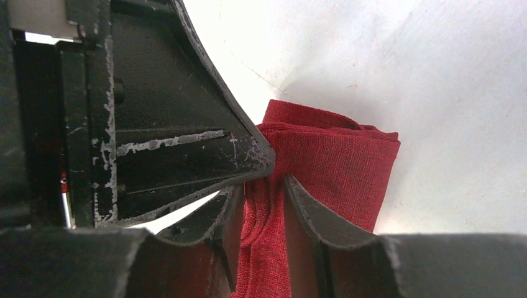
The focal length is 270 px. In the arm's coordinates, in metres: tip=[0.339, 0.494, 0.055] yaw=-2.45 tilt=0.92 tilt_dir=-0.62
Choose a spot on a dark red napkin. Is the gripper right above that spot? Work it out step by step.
Dark red napkin: pixel (335, 152)
Where the gripper would land: (268, 177)
Error right in the image ≈ 0.039 m
Error up in the image ≈ 0.016 m
Image right, in the arm's axes = (cos(yaw), sin(yaw)) = (cos(-2.45), sin(-2.45)) = (-0.770, -0.638)
Image up, in the arm's axes = (-sin(yaw), cos(yaw)) = (0.638, -0.770)
Move = error right * image right + error up * image up = 0.039 * (-0.770, -0.638) + 0.016 * (0.638, -0.770) = (-0.020, -0.037) m
New position = tip + move = (0.339, 0.494) + (-0.020, -0.037) = (0.319, 0.457) m
Distance to move = sqrt((-0.020)^2 + (-0.037)^2) = 0.042 m
Lined up (within 0.02 m)? 0.042 >= 0.02, so no
